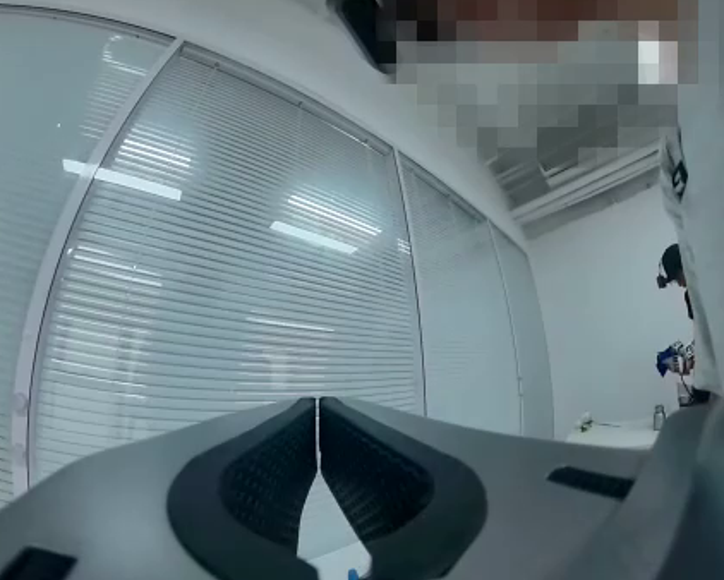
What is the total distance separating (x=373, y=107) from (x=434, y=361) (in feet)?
4.486

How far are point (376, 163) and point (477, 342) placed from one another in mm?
1024

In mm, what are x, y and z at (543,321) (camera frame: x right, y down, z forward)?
(1944, 346, 2566)

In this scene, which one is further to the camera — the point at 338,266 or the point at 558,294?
the point at 558,294

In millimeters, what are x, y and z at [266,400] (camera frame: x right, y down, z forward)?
(-216, 263, 553)

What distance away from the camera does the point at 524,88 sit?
1898 millimetres

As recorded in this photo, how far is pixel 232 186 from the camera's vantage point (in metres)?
0.630

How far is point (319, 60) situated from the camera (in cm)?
109.9

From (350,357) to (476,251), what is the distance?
126.3 cm

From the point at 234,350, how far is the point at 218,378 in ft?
0.233

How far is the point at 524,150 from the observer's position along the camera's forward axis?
8.460 feet

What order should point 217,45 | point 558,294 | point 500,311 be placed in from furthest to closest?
point 558,294 → point 500,311 → point 217,45

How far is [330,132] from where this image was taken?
0.999 meters

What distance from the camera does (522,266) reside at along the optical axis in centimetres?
246.6

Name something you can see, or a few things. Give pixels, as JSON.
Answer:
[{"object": "window blinds", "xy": [234, 287]}]

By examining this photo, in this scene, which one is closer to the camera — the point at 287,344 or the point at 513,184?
the point at 287,344

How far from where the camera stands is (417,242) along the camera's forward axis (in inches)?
45.75

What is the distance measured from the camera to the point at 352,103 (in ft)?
3.804
